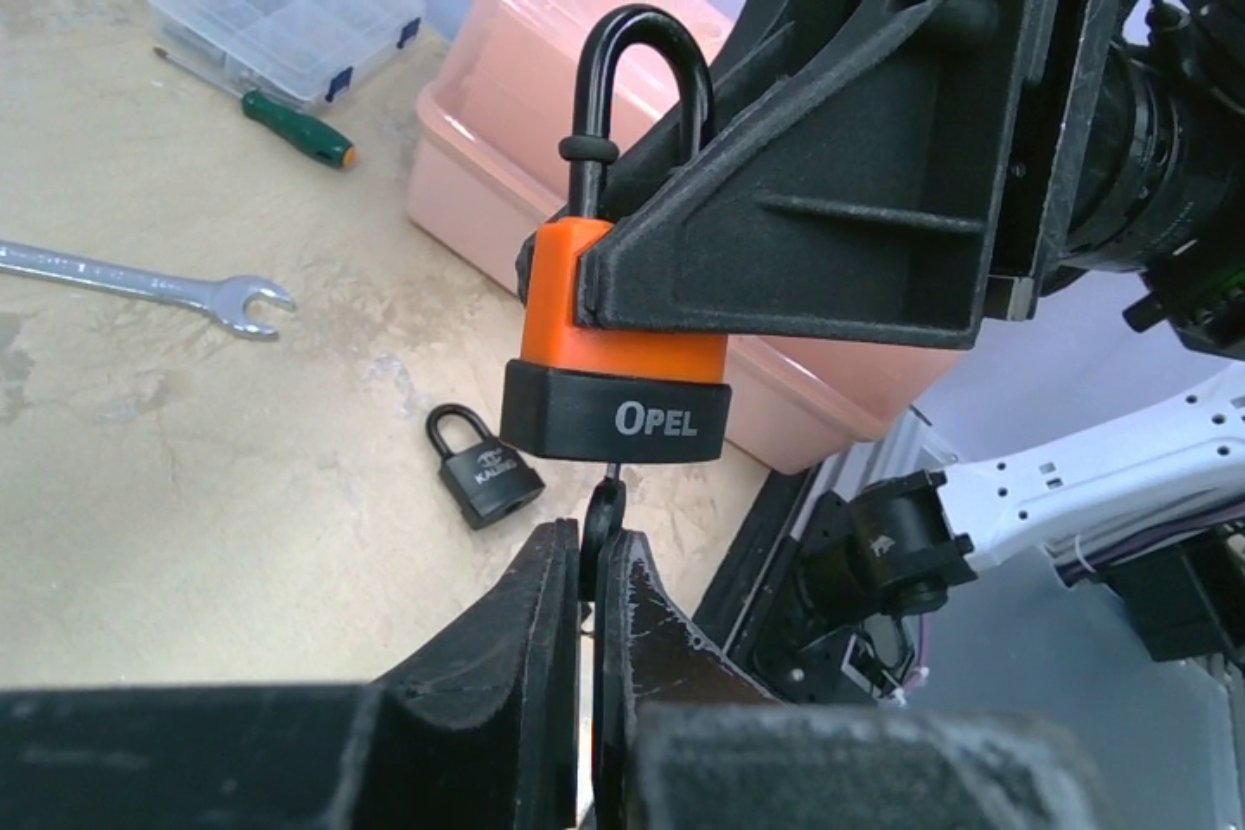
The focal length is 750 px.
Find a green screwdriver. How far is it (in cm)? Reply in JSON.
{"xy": [324, 146], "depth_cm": 57.1}
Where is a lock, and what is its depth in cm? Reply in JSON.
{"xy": [491, 483], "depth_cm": 48.7}
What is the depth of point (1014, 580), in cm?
74.3
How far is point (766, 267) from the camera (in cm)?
13.7
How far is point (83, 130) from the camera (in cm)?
49.9
